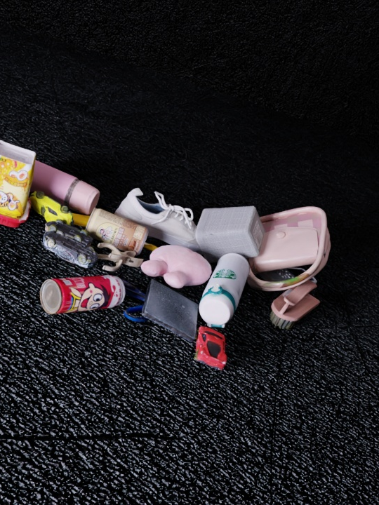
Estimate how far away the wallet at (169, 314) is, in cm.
108.9
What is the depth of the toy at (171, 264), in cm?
121.5
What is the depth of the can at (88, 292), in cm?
101.0
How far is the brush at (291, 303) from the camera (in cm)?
125.0
